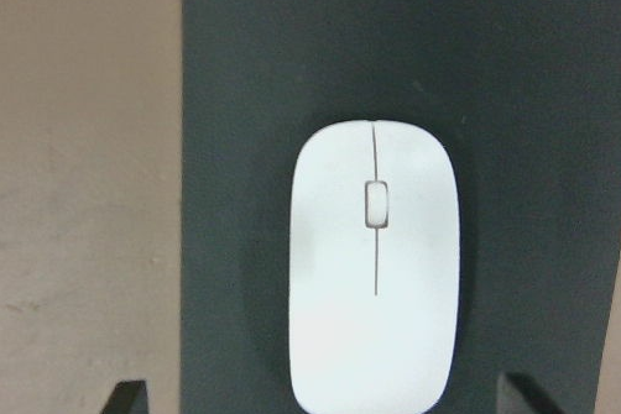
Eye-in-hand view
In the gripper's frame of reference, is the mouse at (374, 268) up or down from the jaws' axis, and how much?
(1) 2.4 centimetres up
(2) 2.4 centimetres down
1
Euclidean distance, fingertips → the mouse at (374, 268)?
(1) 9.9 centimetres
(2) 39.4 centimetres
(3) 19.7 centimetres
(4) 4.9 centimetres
4
